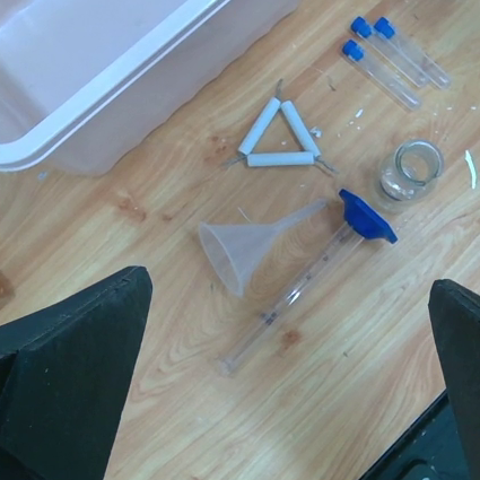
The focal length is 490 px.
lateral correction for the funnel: Left
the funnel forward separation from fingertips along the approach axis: 14.9 cm
